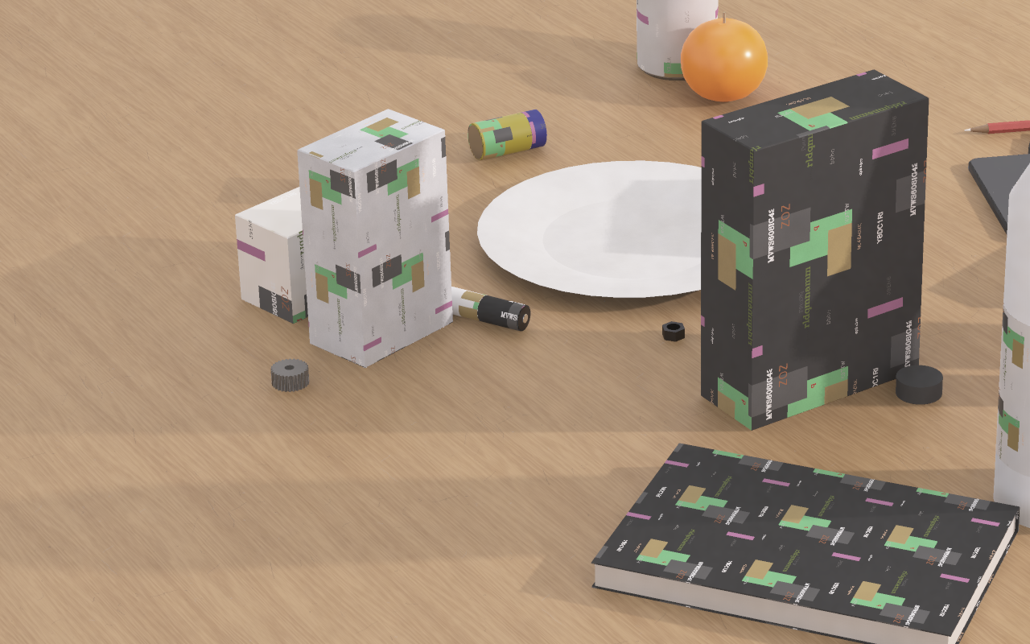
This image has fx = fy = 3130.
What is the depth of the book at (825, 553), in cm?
212.6
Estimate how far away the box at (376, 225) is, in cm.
238.7
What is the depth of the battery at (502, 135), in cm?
268.9
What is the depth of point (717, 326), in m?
2.29
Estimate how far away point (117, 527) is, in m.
2.19
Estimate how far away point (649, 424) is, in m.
2.30
